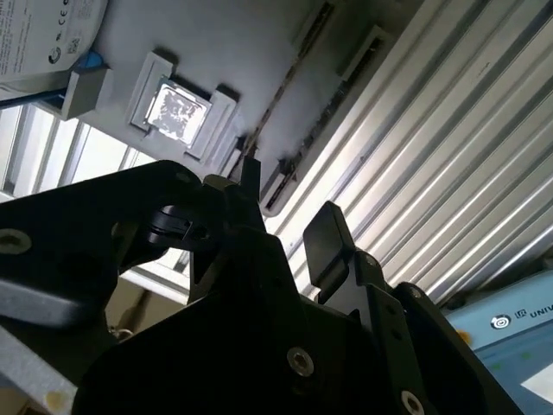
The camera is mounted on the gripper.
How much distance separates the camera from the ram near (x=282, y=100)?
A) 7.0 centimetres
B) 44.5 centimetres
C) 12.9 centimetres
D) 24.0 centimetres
D
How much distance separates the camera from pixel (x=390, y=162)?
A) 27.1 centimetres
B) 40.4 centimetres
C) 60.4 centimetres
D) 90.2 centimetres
A
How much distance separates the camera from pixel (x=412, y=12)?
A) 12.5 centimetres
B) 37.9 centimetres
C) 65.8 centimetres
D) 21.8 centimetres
D
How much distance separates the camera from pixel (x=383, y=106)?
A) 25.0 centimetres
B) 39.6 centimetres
A
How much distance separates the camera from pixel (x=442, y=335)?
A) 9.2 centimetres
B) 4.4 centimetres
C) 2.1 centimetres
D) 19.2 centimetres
A
